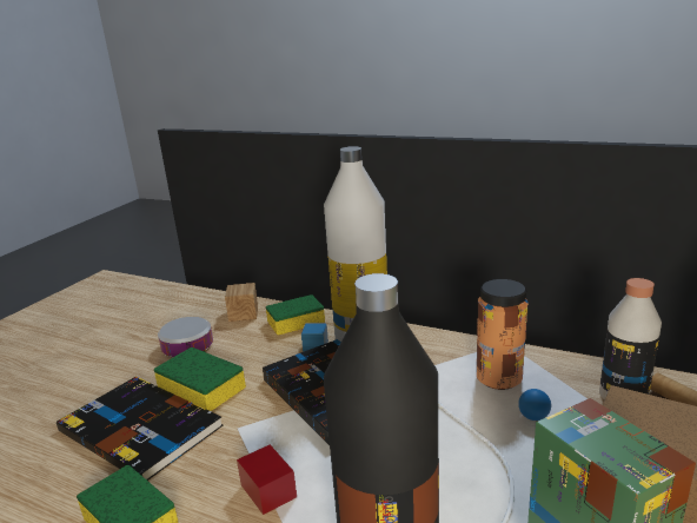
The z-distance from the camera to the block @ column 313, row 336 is 94 centimetres.
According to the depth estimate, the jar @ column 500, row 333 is 79 centimetres from the camera.
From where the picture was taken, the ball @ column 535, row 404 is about 74 centimetres away.
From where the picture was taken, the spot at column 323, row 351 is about 91 centimetres away.
